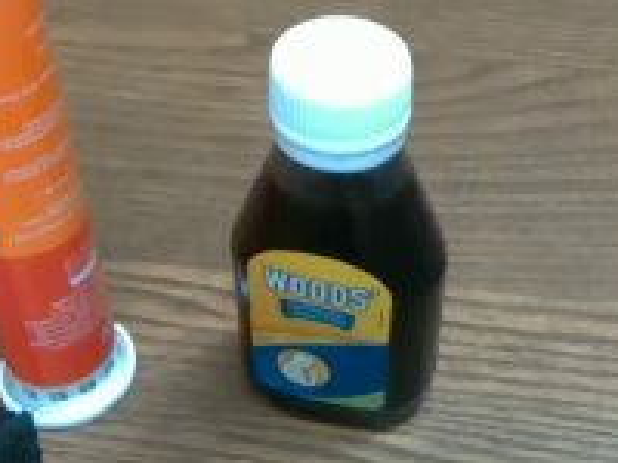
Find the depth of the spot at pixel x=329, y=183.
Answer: 21.7 centimetres.
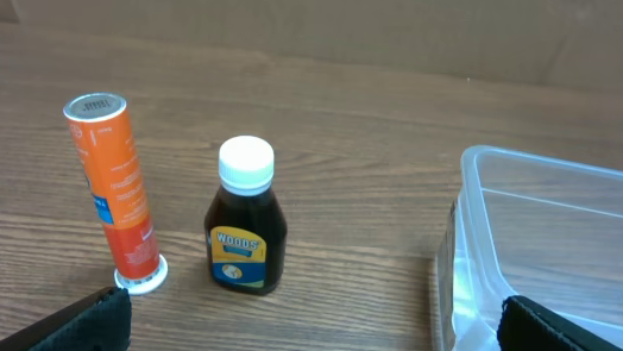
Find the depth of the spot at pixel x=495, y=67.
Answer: 58.7 centimetres.
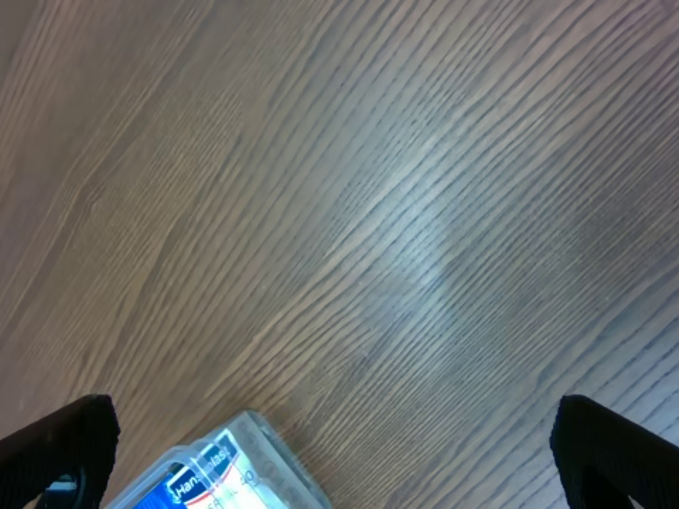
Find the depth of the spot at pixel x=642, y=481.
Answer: 6.8 centimetres.
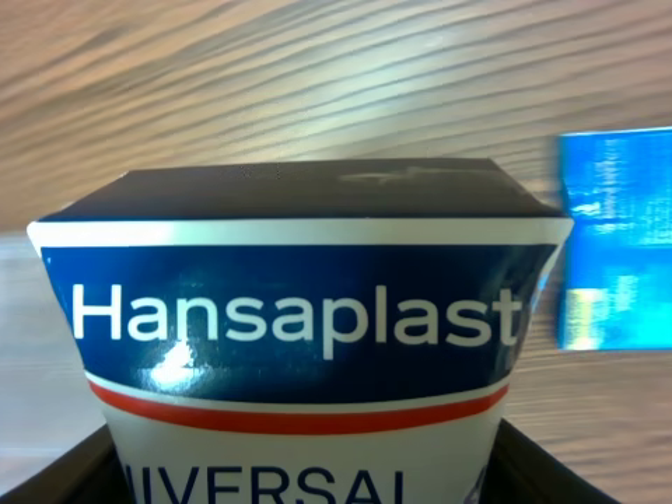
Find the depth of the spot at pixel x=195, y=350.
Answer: 5.7 centimetres.
